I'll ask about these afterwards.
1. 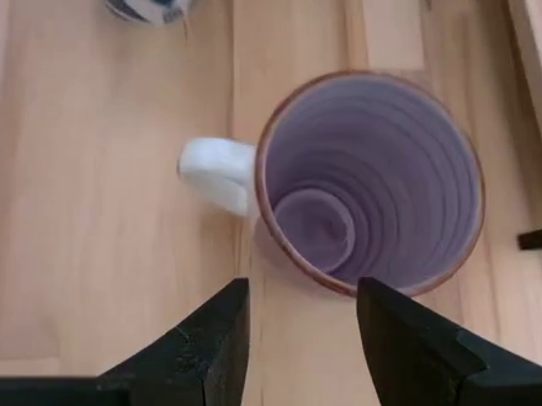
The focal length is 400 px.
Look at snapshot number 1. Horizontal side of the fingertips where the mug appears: right
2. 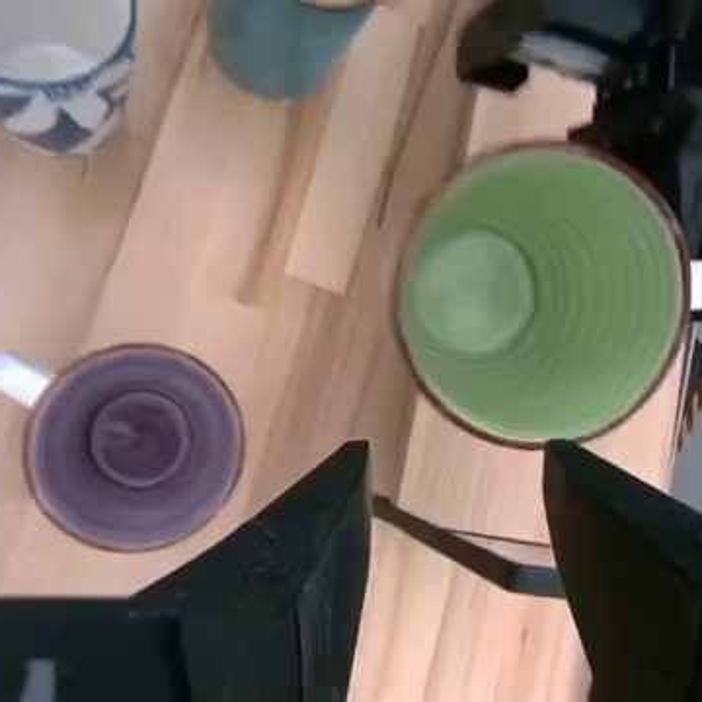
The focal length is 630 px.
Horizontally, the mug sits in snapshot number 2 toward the left.
